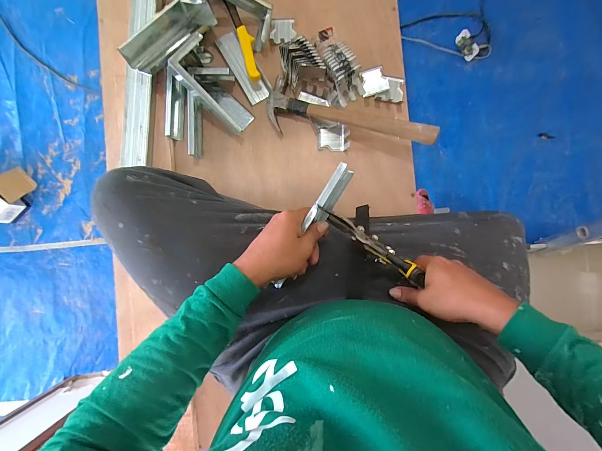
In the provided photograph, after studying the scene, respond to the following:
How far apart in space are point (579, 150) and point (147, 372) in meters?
1.689

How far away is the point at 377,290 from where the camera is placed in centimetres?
44.9

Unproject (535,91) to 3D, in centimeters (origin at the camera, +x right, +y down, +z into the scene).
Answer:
(98.4, -56.2, 126.4)

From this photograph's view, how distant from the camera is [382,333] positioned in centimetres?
29.1

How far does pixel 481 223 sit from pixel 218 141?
1.731 feet

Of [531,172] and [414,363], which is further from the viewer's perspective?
[531,172]

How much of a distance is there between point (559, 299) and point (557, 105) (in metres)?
0.850

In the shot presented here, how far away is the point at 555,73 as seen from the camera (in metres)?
1.260

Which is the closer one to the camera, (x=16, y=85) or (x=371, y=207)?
(x=371, y=207)

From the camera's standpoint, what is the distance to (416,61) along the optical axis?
1300mm

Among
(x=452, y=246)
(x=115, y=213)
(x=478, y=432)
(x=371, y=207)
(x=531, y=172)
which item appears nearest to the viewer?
(x=478, y=432)

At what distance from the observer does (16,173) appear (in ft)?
4.080

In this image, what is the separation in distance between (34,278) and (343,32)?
156.8cm

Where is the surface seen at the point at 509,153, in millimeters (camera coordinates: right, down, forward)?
(881, -306, 1270)

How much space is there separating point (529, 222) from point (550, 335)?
1.276 m

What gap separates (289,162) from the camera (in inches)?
23.36

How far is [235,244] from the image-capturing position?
436 millimetres

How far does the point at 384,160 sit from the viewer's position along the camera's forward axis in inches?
23.21

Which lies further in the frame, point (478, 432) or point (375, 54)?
point (375, 54)

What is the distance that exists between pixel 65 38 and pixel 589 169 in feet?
7.544

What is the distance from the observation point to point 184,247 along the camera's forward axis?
42.1 cm

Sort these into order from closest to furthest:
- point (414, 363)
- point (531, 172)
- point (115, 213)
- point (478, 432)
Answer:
point (478, 432), point (414, 363), point (115, 213), point (531, 172)

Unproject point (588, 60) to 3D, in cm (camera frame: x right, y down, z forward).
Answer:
(120.3, -69.1, 125.8)
